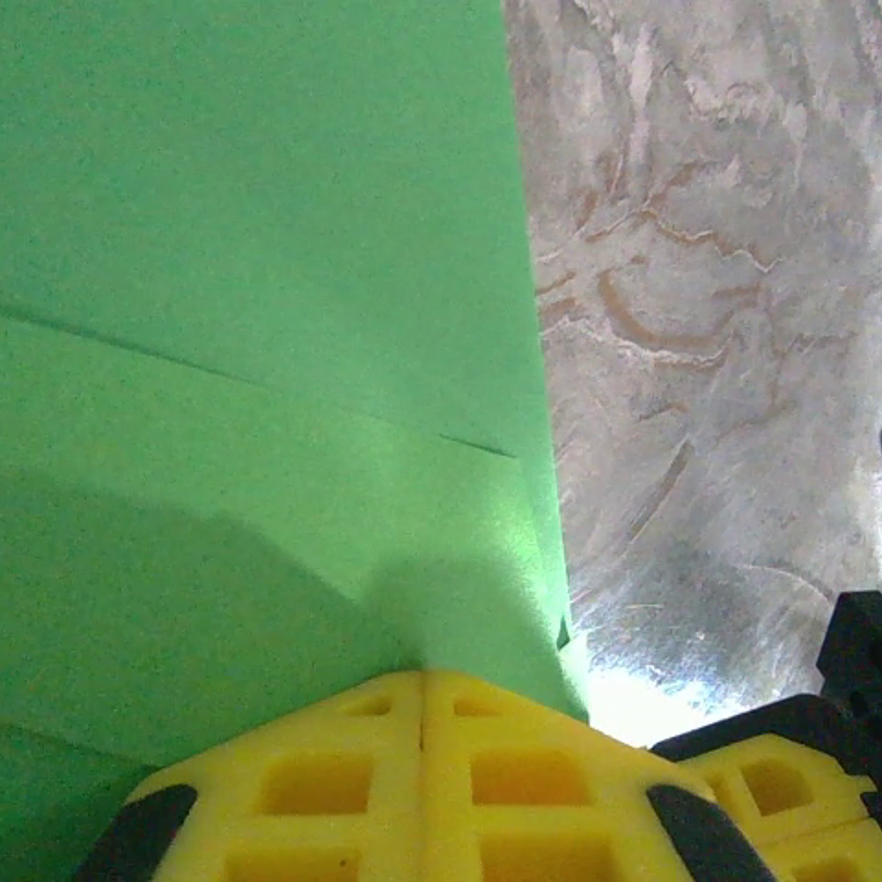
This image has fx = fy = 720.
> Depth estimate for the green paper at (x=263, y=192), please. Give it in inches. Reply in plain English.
Judging by eye, the green paper at (x=263, y=192) is 2.4 inches from the camera.
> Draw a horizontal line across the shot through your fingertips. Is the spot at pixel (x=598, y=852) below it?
Yes.
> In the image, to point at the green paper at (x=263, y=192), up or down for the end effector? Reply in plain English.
For pointing at the green paper at (x=263, y=192), the required shift in the wrist image is up.
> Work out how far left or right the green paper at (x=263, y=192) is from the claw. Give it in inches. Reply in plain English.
The lateral shift required before the jaws line up with the green paper at (x=263, y=192) is 0.5 inches left.
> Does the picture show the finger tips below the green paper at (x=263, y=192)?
Yes.
